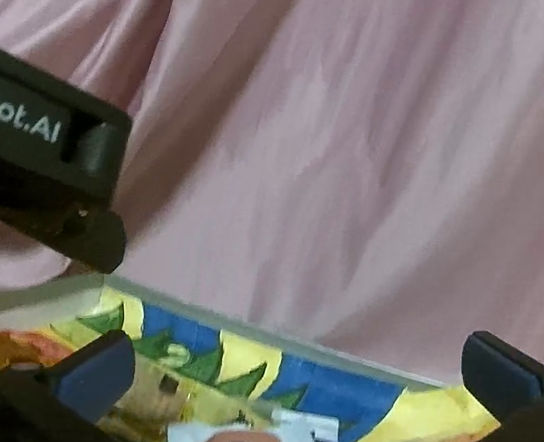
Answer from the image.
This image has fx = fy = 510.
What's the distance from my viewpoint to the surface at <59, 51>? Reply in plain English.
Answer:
The depth of the surface at <59, 51> is 34.4cm.
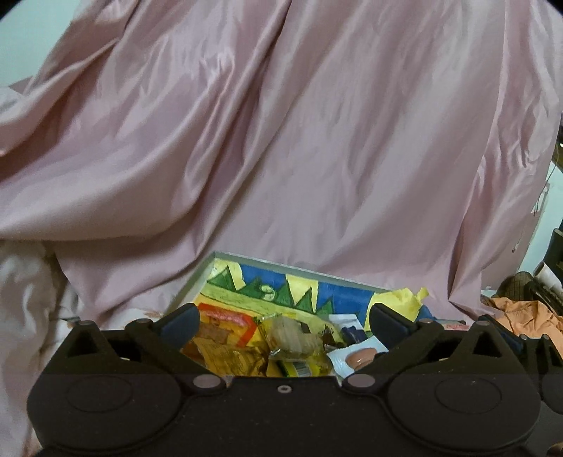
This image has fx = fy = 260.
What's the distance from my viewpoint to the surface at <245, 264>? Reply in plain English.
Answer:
The depth of the surface at <245, 264> is 41.2cm.
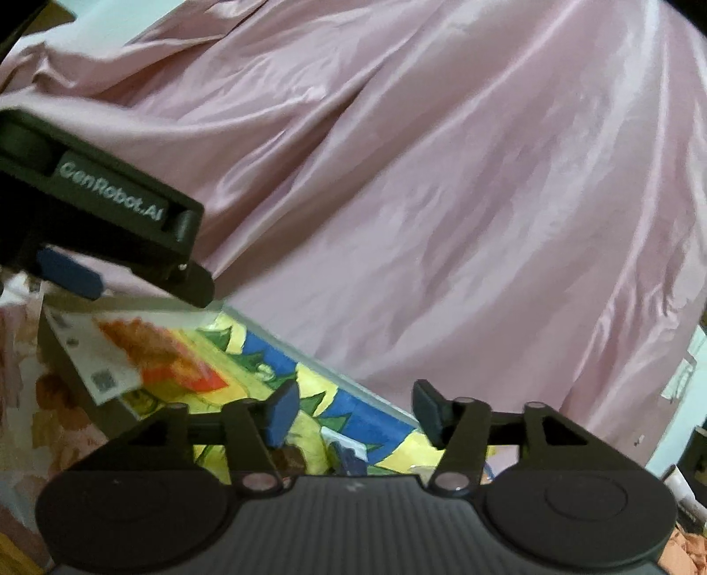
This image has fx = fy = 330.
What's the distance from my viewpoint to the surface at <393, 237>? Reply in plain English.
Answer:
The depth of the surface at <393, 237> is 43.1cm.
